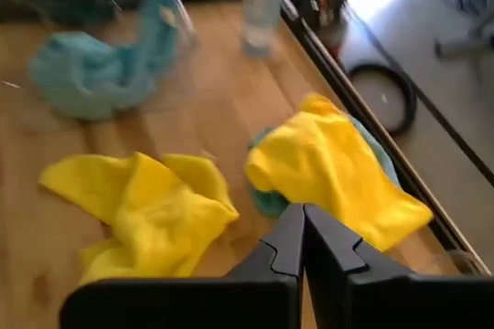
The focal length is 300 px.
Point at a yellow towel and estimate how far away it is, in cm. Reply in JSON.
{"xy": [313, 163], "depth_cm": 34.5}
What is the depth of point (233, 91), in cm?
50.0
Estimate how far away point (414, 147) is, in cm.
169.9
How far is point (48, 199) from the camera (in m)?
0.355
